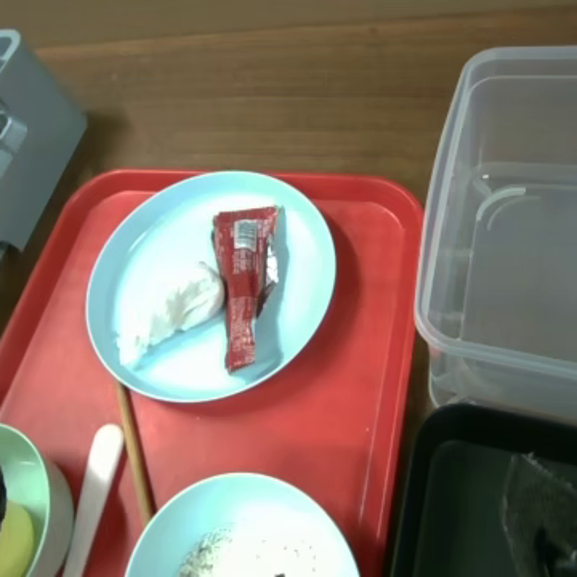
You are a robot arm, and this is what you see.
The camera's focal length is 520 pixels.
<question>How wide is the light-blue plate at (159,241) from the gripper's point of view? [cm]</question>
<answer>Around 18.4 cm.</answer>
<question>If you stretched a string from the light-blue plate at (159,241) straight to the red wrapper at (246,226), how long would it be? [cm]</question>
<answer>Around 7.4 cm.</answer>
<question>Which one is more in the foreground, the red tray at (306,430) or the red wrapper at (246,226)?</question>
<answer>The red tray.</answer>
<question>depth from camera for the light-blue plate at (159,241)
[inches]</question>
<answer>Around 16.3 in.</answer>
